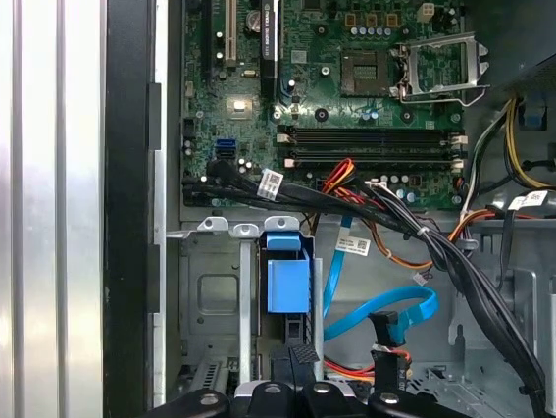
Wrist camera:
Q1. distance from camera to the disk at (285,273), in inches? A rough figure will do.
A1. Looks like 8 inches.

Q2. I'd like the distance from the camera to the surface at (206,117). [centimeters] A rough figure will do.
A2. 33 centimeters or so.

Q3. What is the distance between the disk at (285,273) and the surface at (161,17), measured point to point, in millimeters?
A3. Around 138 millimeters.

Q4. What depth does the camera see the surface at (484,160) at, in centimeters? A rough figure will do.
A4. The surface at (484,160) sits about 35 centimeters away.

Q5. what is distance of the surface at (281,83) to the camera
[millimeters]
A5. Somewhere near 334 millimeters.

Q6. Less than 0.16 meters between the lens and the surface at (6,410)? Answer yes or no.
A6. No

